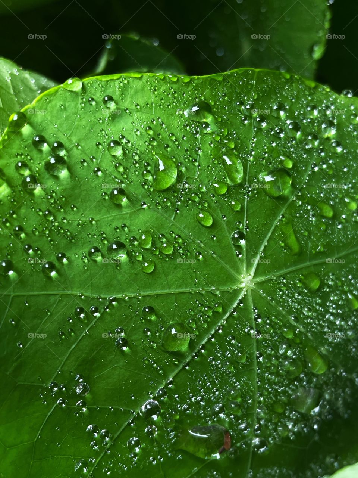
> From this vantage point, how far off is the nasturtium leaf seen at 136,56 (millimetres)?
Roughly 148 millimetres
> What depth does the camera see the large water droplet seen at 164,173 at (millimetres)?
Roughly 123 millimetres
